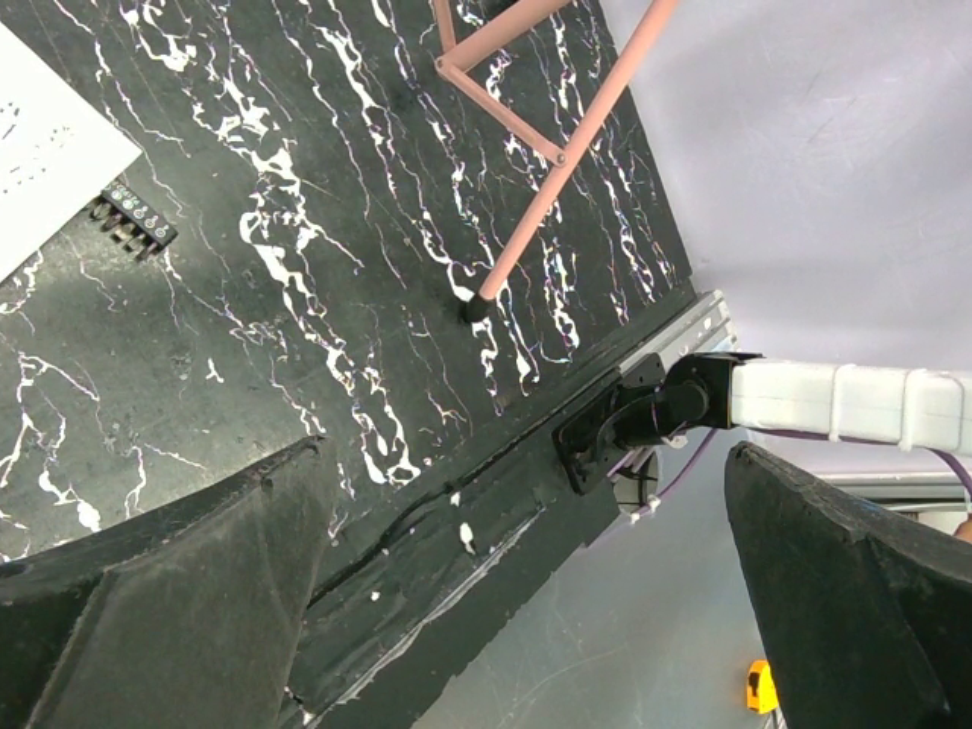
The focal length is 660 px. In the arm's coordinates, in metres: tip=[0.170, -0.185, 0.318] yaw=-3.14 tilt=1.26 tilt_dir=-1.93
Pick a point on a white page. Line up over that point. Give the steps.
White page: at (15, 152)
Going straight down, the gripper lands at: (113, 487)
Gap right in the picture ≈ -0.070 m
Gap up in the picture ≈ 0.156 m
Picture right, in the arm's axes = (cos(yaw), sin(yaw)) = (cos(-3.14), sin(-3.14)) = (-1.000, -0.002)
Picture up, in the arm's axes = (-sin(yaw), cos(yaw)) = (0.002, -1.000)
Move = gap right · picture right + gap up · picture up = -0.070 · (-1.000, -0.002) + 0.156 · (0.002, -1.000) = (0.070, -0.156) m
New position = tip + move = (0.170, -0.185) + (0.070, -0.156) = (0.240, -0.341) m
Distance to move = √(0.070² + (-0.156)²) = 0.171 m
Lined up to begin with (within 0.02 m)? 0.171 ≥ 0.02, so no
